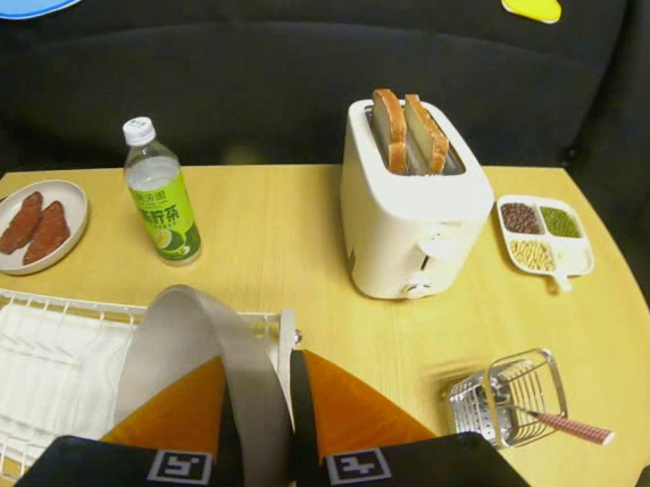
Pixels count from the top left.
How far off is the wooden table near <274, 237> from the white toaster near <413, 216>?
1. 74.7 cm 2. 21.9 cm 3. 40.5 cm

2

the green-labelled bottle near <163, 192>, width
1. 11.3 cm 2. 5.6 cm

2

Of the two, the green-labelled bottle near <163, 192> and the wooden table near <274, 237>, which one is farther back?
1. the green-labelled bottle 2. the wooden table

2

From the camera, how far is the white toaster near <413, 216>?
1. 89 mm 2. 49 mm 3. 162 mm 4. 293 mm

4

